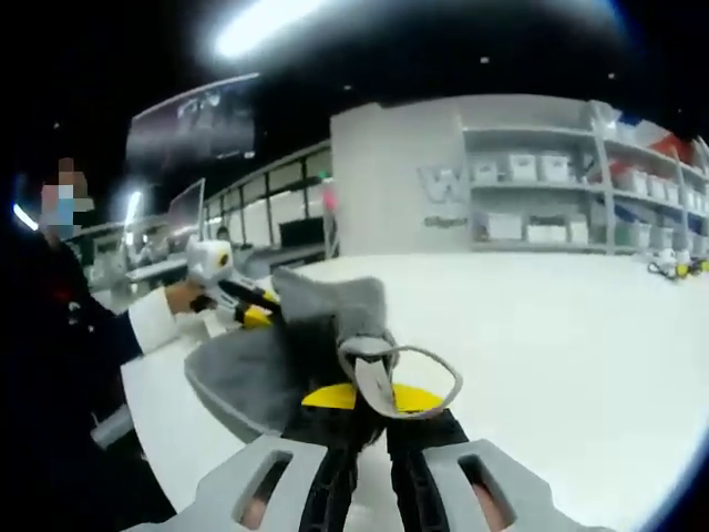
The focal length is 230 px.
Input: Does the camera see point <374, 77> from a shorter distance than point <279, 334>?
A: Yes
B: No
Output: B: No
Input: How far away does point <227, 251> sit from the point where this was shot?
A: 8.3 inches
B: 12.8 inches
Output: B: 12.8 inches
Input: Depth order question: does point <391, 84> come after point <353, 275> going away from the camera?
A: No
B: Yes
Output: B: Yes
